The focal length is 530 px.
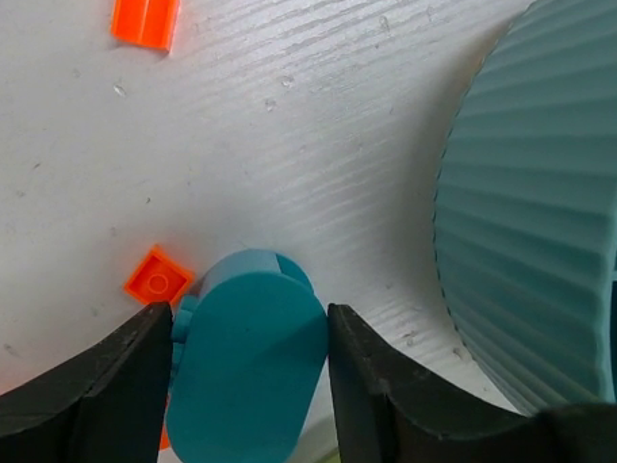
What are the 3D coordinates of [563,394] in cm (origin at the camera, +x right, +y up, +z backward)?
(4.6, -2.9, -9.7)

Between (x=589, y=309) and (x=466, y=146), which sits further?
(x=466, y=146)

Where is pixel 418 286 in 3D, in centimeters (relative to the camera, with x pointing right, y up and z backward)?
(3.6, -1.8, -17.9)

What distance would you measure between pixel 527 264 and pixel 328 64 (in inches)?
3.56

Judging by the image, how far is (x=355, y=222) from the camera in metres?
0.173

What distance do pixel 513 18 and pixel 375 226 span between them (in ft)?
0.250

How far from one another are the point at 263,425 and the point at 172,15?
118 millimetres

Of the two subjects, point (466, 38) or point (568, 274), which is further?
point (466, 38)

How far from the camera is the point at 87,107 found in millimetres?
155

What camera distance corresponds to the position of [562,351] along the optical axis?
94 millimetres

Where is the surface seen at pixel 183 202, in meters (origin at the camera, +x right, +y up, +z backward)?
(-0.039, 0.009, -0.164)

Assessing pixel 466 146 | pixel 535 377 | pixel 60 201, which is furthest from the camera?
pixel 60 201

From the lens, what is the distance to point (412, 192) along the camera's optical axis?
174 millimetres

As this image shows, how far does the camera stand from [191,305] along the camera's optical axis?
0.146 meters

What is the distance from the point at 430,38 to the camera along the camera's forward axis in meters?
0.167

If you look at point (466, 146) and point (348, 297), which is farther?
point (348, 297)

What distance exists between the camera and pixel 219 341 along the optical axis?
14.0cm

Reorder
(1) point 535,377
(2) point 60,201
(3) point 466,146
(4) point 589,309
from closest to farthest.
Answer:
(4) point 589,309, (1) point 535,377, (3) point 466,146, (2) point 60,201

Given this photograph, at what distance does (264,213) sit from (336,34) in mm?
58

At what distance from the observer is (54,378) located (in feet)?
0.289

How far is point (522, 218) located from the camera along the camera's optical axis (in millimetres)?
105

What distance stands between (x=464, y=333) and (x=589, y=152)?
2.80 inches

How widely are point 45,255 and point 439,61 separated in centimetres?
13.6
